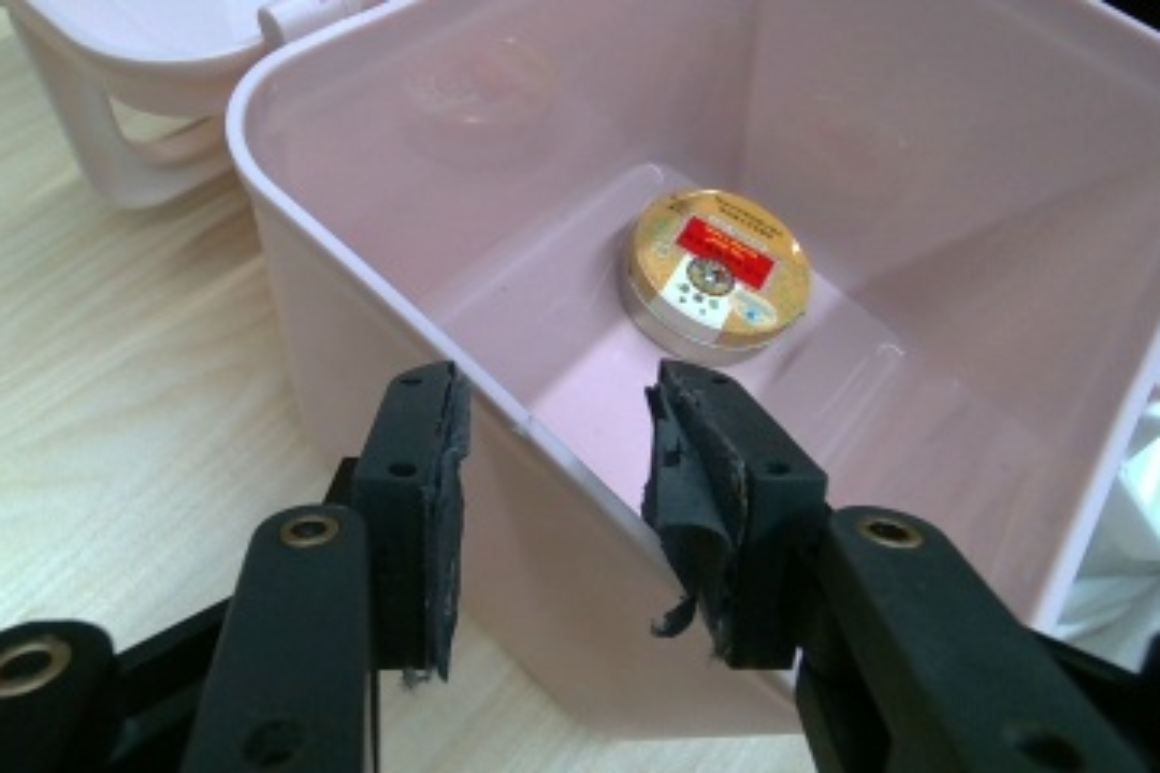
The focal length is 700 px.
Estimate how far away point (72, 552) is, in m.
0.204
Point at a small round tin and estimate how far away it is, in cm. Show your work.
Location: (720, 275)
Edge pixels: (631, 259), (807, 298)
Size in pixels = √((807 − 631)² + (298 − 259)²) = 180 px
Actual size ≈ 6.8 cm
Distance from the camera = focal length × actual size ÷ size in pixels = 700 × 6.8 ÷ 180 = 26.4 cm
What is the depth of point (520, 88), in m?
0.213
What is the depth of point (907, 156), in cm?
24.7
